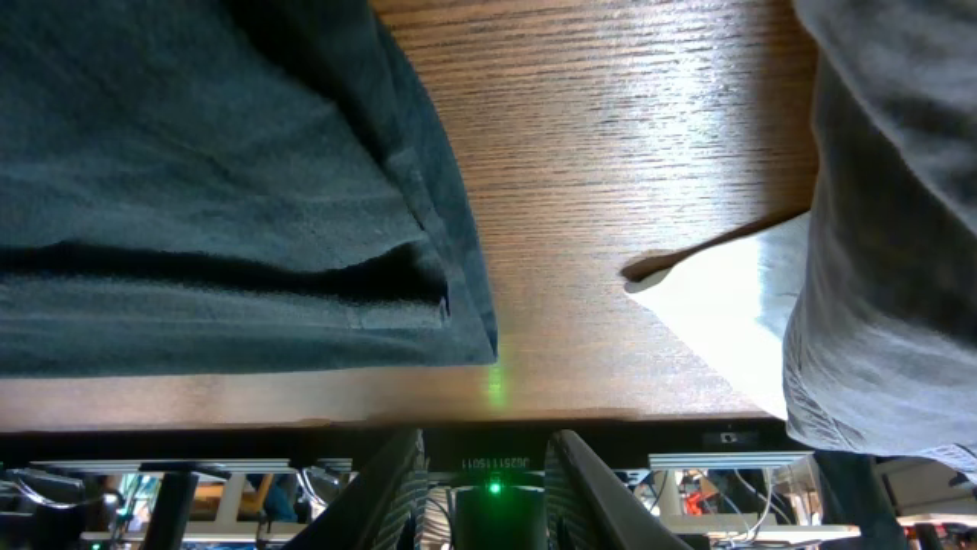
distance from fingertips to the fabric @ column 222, row 97?
(A) 1.5 inches
(B) 3.1 inches
-> B
How far does the grey garment @ column 880, row 341 sit from the gripper fingertips?
(A) 2.8 inches
(B) 8.5 inches
(C) 4.9 inches
(D) 1.6 inches
-> A
